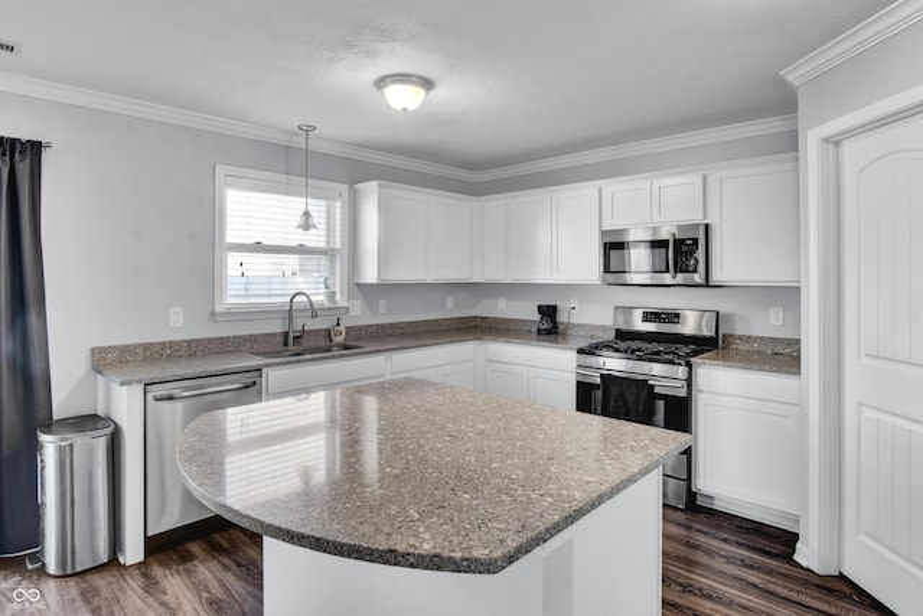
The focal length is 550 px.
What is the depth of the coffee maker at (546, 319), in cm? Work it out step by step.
Endpoints: (547, 304), (547, 335)
Actual size: about 26.6 cm
Apparent size = 335 - 304 = 31 px
Depth = focal length * actual size / apparent size = 550 * 26.6 / 31 = 471.9 cm
